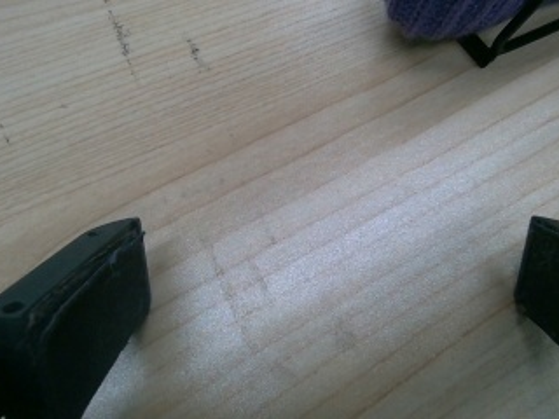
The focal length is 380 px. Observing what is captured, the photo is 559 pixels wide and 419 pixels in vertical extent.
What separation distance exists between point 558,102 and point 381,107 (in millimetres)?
56

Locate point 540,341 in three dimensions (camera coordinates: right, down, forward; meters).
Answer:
(0.065, 0.033, 0.092)

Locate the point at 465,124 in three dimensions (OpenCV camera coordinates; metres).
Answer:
(0.058, -0.026, 0.115)

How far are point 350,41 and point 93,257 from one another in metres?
0.106

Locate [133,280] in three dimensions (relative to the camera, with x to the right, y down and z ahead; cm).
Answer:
(-3.1, 1.5, 8.0)

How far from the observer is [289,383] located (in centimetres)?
9.2

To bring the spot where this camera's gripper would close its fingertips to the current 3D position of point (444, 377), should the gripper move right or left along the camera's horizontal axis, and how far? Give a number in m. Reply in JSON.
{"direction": "right", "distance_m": 0.026}

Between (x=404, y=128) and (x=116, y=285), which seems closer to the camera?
(x=116, y=285)

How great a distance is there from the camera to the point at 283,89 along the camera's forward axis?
12.3cm

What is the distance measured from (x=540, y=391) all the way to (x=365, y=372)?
4.1 centimetres

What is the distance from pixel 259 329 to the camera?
9.7 centimetres

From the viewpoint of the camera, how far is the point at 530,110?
116mm

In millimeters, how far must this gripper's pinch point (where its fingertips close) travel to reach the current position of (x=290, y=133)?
33

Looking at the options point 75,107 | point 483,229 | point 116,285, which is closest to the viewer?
point 116,285

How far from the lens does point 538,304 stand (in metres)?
0.078

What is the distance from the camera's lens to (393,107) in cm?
11.9

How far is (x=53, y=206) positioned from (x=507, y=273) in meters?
0.128

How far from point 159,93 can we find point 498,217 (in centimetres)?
11.0

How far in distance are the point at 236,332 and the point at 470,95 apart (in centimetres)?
10.2

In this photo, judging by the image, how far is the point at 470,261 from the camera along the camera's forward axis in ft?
0.328

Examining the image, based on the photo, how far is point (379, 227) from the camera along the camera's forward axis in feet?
0.344

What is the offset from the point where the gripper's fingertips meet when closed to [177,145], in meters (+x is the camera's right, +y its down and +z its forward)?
(-0.045, -0.027, 0.004)

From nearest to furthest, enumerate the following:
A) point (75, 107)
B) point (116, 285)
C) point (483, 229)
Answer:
point (116, 285) → point (483, 229) → point (75, 107)

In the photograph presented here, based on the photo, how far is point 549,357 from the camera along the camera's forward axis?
9.1 cm

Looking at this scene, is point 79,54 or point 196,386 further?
point 79,54

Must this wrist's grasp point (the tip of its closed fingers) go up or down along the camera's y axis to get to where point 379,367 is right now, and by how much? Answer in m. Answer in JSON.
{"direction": "down", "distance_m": 0.031}
